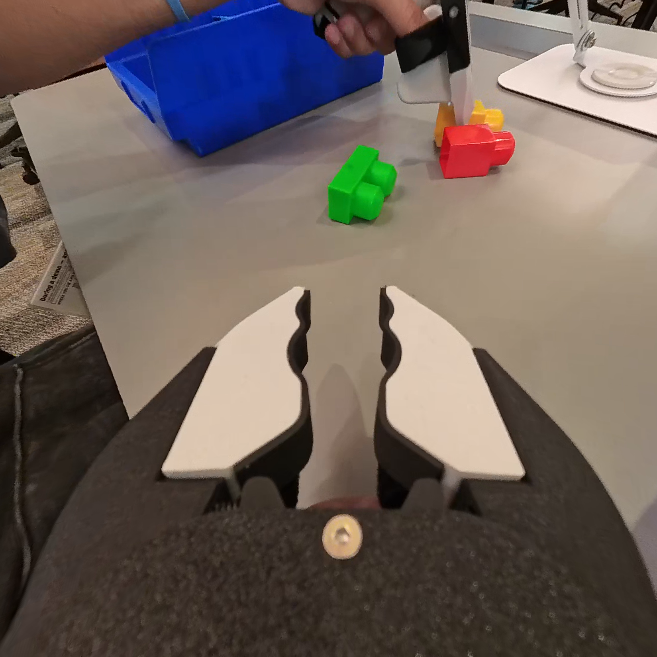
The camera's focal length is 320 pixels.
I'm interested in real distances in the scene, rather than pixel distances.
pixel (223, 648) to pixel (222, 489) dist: 25 mm
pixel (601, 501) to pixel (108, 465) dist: 93 mm
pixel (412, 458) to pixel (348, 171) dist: 239 mm
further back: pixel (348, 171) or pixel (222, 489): Pixel (348, 171)
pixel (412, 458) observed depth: 68 mm
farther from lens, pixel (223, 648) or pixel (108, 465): Pixel (108, 465)
